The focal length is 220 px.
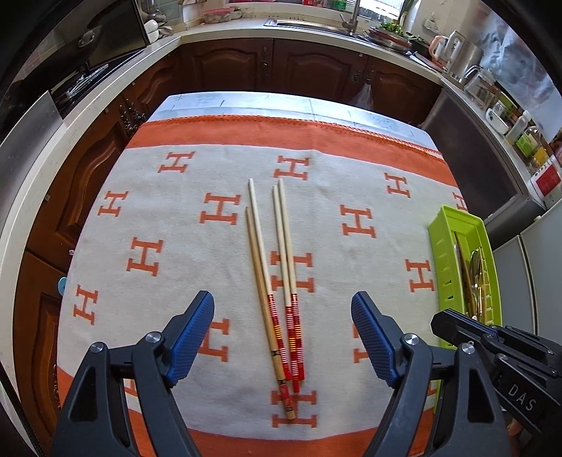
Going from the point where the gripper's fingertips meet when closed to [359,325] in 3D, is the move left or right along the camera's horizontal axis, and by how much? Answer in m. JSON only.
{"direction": "right", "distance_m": 0.044}

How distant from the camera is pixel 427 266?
24.9cm

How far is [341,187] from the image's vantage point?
289mm

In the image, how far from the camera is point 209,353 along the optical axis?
0.18 meters

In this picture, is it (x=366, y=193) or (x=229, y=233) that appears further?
(x=366, y=193)

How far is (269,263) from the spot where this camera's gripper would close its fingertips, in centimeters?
10.3

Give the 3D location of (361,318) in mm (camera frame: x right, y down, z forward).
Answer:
(43, 42, 102)

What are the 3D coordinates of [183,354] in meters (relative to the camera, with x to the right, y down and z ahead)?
(-0.041, 0.049, 0.075)

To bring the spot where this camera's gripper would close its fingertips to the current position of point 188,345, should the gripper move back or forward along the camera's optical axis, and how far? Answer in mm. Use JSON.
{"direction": "back", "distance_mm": 49}

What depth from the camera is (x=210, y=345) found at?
0.19 metres

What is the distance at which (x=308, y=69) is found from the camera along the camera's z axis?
64.6cm

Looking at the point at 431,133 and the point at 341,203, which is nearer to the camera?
the point at 341,203

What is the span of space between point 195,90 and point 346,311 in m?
0.94

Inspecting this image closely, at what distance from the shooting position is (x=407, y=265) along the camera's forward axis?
0.25m

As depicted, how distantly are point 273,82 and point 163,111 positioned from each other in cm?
53.7

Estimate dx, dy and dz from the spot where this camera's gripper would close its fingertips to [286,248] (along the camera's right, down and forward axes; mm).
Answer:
(7, -24, 109)

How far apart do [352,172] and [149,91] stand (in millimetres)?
623

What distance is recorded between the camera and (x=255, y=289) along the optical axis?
0.718ft

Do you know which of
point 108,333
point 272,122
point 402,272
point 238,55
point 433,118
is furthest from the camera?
point 433,118

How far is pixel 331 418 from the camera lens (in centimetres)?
16.1

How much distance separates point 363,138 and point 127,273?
0.43 metres

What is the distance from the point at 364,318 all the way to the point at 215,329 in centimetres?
15.4

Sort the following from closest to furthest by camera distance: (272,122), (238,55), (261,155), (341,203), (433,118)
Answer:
(341,203) → (261,155) → (272,122) → (238,55) → (433,118)

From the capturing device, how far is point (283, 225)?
252 mm

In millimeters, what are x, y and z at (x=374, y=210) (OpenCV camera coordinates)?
(132, -40, 279)

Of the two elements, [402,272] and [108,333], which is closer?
[108,333]

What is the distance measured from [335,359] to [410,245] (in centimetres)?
18.1
